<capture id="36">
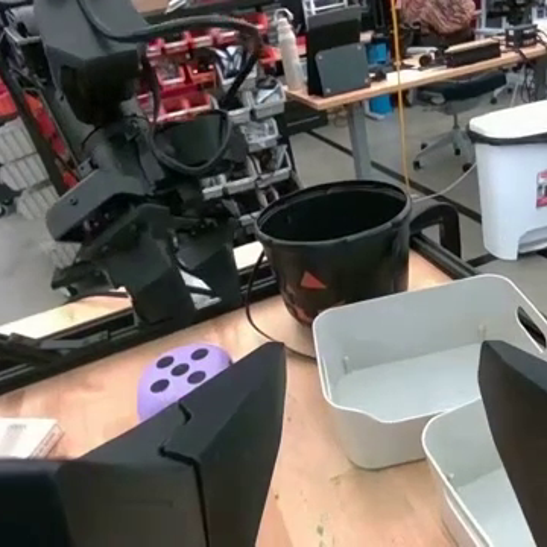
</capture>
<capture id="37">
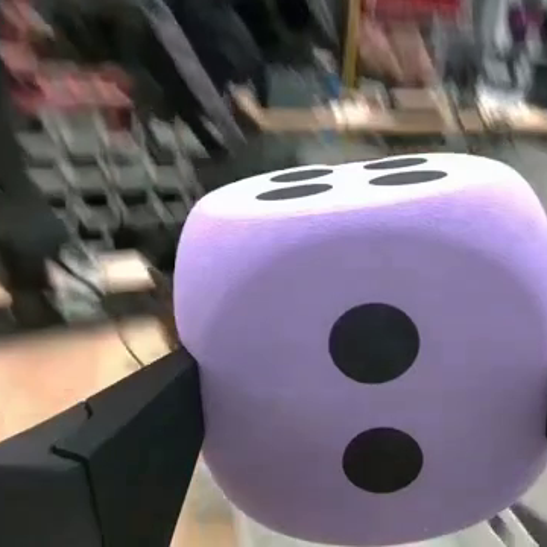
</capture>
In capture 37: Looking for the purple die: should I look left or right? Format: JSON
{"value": "right"}

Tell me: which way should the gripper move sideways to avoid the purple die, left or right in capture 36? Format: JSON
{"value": "right"}

